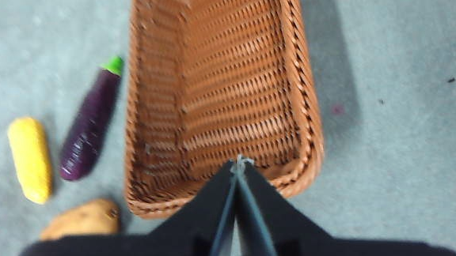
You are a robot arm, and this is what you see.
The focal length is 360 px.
If the image were cropped to keep only x >= width / 2, would the potato be cut out? Format: JSON Answer: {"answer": "yes"}
Placing a thin print of this photo face down on a lightbox and looking down through the paper, which side would the purple eggplant appear on: right or left? Format: JSON Answer: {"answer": "right"}
